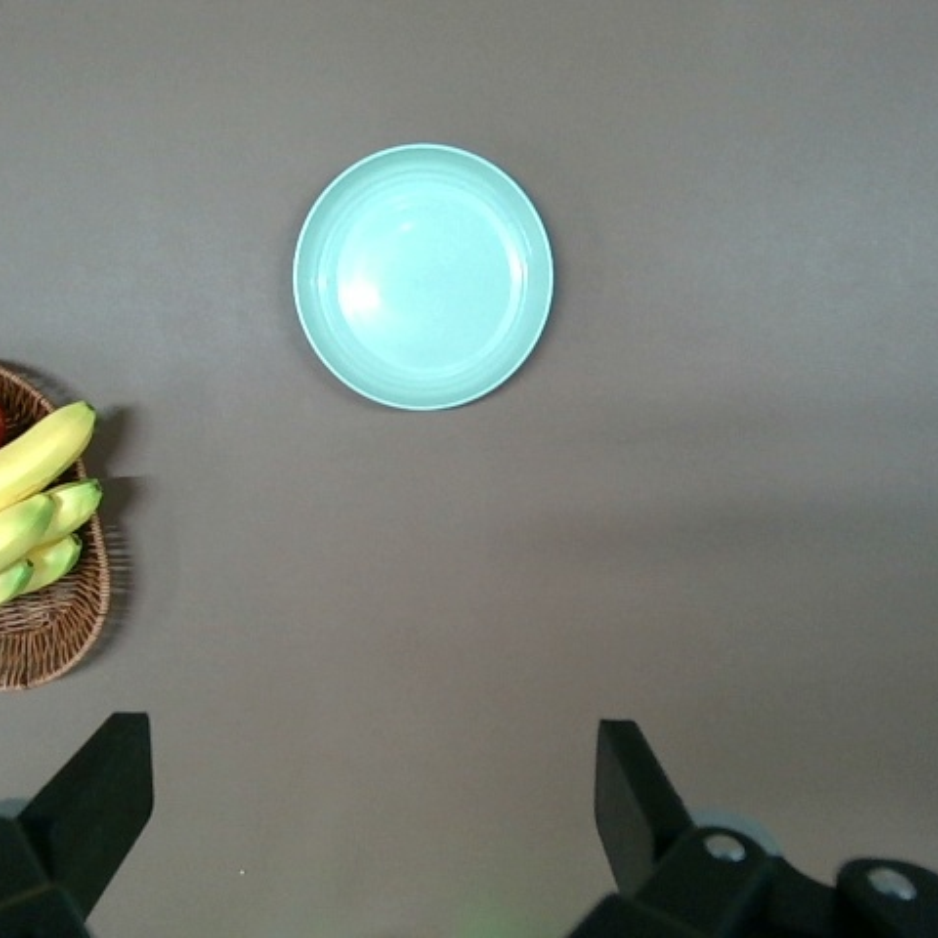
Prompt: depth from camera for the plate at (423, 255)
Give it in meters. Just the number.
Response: 0.59

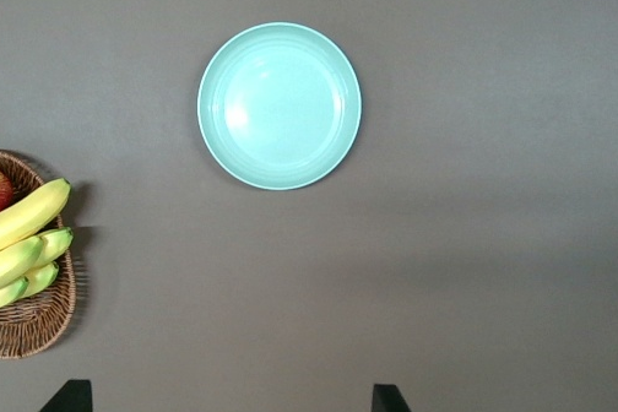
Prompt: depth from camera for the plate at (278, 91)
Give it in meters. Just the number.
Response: 0.59

